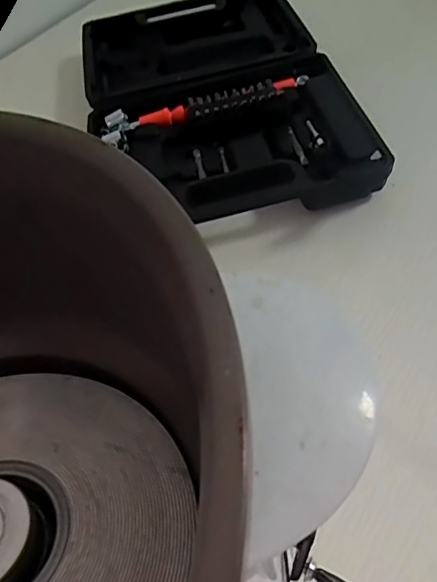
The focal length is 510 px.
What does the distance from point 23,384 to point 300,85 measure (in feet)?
1.151

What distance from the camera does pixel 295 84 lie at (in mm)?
438

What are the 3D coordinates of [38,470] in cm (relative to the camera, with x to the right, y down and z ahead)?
(-6.0, 6.0, 17.1)

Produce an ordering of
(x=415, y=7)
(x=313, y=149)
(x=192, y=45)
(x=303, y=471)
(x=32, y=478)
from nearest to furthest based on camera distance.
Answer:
(x=303, y=471) < (x=32, y=478) < (x=313, y=149) < (x=192, y=45) < (x=415, y=7)

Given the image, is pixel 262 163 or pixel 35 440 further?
pixel 262 163

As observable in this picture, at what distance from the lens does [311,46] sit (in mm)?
460

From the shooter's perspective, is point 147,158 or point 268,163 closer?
point 268,163

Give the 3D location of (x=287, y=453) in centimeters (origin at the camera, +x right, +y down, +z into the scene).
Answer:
(1.3, 3.1, 9.6)

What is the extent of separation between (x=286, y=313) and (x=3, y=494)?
0.108 metres

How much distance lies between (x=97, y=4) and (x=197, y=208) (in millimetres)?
531

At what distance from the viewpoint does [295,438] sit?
97mm

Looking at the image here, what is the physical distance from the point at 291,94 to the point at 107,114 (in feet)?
0.522

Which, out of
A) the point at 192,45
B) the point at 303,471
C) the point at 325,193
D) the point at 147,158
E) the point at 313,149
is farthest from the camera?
the point at 192,45

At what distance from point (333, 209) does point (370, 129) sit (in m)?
0.067

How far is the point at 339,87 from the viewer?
1.332 feet

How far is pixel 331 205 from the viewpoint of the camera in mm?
354

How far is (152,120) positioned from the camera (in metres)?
0.445

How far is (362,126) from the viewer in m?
0.372

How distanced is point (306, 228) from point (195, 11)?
32.4cm

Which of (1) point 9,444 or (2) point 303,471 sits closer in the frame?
(2) point 303,471

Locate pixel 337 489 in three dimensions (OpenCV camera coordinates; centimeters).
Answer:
(2.2, 3.6, 9.3)

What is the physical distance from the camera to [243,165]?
15.02 inches

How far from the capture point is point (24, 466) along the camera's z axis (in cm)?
17.2
